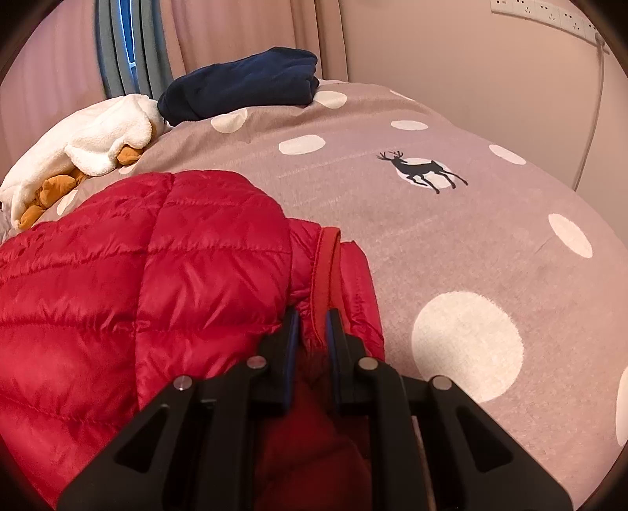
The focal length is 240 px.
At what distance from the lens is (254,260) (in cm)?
11.4

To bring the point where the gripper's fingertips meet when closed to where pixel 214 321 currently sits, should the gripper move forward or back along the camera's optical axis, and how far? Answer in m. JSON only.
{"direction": "back", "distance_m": 0.034}

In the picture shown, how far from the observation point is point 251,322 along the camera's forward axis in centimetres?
10.2

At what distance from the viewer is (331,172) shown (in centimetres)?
24.9

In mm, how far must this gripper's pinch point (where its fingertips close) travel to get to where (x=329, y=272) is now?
29

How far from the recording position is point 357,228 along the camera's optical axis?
180 millimetres

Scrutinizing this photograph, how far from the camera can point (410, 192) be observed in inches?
8.15

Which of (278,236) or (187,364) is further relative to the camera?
(278,236)

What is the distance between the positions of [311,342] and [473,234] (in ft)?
0.485

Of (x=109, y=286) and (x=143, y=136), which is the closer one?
(x=109, y=286)

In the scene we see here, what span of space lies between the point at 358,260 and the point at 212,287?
8.4 cm

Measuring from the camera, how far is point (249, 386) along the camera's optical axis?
64 millimetres

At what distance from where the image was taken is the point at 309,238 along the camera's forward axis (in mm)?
144

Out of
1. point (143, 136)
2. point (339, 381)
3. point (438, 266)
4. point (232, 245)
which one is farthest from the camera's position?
point (143, 136)

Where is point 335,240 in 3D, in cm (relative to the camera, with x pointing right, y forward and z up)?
(1.2, 14.6, 1.0)

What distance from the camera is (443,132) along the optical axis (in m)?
0.327

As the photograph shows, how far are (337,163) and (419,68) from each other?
0.889 m

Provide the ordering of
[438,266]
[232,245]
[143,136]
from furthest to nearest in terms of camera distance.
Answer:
[143,136] > [438,266] > [232,245]

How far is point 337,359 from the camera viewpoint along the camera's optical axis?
83 millimetres

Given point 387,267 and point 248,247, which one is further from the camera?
point 387,267

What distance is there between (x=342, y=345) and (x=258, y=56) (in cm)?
55.2

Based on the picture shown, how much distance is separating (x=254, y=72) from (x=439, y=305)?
18.92 inches

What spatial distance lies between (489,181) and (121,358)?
0.344 metres

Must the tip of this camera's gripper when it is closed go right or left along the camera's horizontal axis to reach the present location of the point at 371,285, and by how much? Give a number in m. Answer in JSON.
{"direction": "right", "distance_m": 0.030}

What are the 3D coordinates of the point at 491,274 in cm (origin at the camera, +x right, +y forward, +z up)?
(11.9, 13.2, -1.2)

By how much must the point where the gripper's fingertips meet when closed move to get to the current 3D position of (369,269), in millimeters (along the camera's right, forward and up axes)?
(33, 22, 29)

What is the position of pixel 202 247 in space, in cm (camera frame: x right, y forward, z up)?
(-5.5, 11.0, 0.5)
